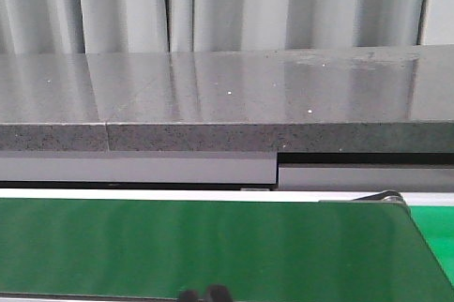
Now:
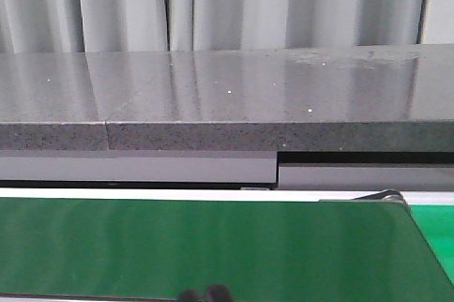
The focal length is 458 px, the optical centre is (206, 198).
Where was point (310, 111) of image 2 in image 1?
[309, 112]
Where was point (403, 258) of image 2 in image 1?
[403, 258]
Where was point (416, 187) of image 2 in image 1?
[415, 187]
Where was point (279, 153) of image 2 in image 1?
[279, 154]
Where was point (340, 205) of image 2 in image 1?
[339, 206]
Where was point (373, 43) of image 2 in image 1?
[373, 44]
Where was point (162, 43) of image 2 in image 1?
[163, 44]
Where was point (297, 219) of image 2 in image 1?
[297, 220]
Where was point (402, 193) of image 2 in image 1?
[402, 194]
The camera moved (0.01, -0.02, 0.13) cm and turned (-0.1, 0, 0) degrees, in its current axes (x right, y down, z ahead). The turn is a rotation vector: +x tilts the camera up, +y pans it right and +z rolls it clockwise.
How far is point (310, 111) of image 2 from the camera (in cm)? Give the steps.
Same point in image 1: (309, 112)
Lens distortion: small
Without the rotation = (309, 112) rotated by (0.1, 0, 0) degrees = (309, 111)
Disparity in x = 309 − 310 = -1 px, too small to triangulate
Depth ≈ 59.1 cm
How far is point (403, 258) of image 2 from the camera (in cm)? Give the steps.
Same point in image 1: (403, 258)
Lens distortion: small
Without the rotation = (403, 258) rotated by (0.1, 0, 0) degrees = (403, 257)
Disparity in y = 257 − 258 = -1 px, too small to triangulate
Depth ≈ 32.9 cm
